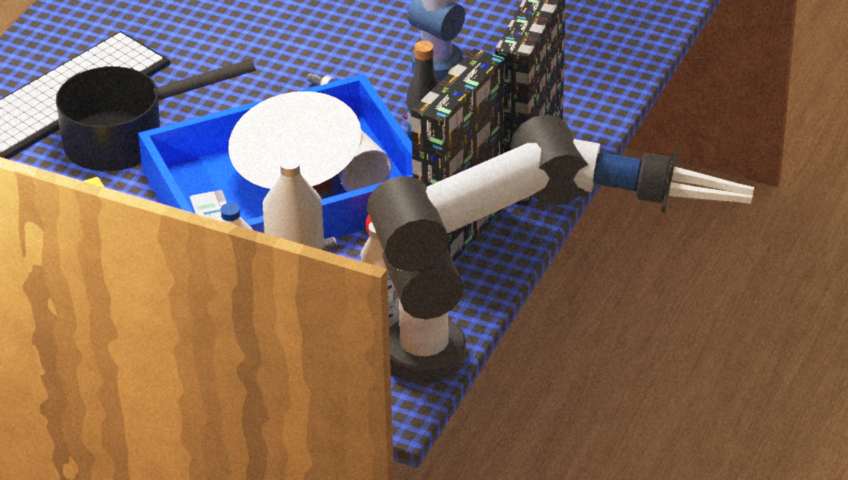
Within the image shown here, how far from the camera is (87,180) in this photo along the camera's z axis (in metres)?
4.248

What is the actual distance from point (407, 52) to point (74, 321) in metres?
1.039

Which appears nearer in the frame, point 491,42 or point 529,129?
point 529,129

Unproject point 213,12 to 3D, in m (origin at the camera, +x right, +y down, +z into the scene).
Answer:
(-0.378, -0.408, 4.670)

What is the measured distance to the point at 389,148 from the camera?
4.321m

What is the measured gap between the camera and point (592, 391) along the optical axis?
5041 millimetres

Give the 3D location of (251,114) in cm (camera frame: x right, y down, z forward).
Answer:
(-28.4, -20.7, 429.0)

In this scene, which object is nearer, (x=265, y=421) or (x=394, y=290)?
(x=265, y=421)

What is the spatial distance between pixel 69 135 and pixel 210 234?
0.851 m

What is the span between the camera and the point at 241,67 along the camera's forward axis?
14.233ft

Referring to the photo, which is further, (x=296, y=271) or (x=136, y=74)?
(x=136, y=74)

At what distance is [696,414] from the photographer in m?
4.987

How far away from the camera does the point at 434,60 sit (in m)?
4.480

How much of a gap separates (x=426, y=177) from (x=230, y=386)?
1.688 feet

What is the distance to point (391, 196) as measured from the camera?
12.339ft

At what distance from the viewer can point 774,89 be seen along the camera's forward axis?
211.22 inches

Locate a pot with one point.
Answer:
[119,111]

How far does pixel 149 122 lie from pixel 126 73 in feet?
0.426
